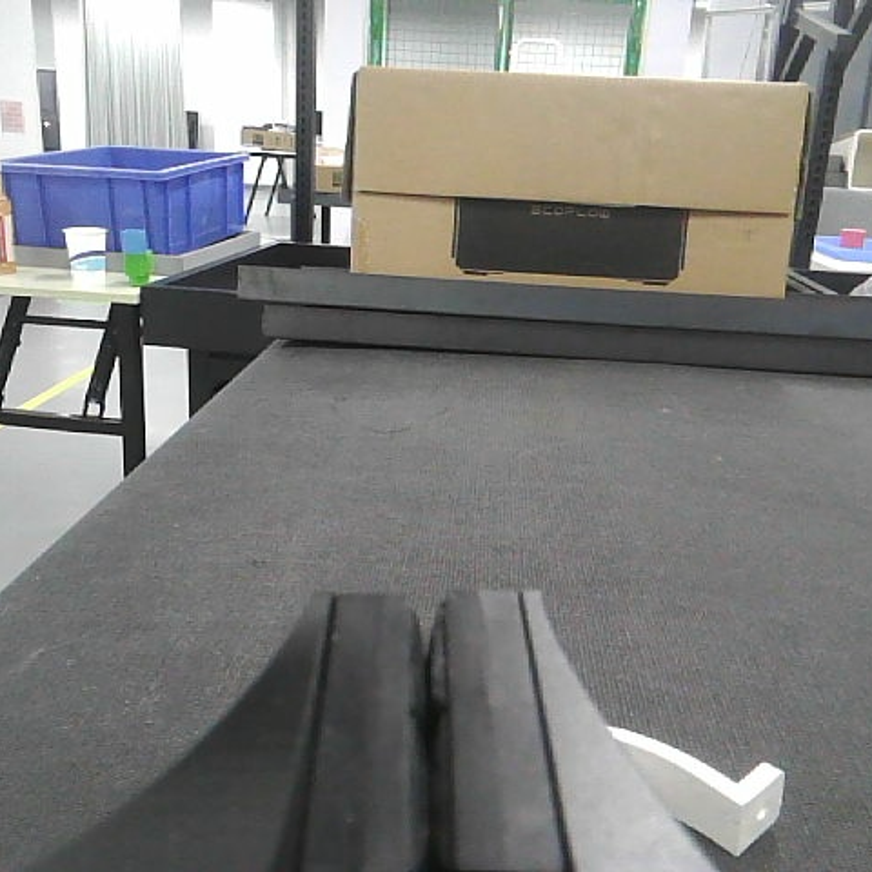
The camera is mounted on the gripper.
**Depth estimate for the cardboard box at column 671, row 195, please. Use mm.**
918

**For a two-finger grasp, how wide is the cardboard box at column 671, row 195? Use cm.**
21.0

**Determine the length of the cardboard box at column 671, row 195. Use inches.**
18.0

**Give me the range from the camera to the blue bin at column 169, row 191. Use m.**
1.518

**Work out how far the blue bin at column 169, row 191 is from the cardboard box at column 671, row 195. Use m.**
0.913

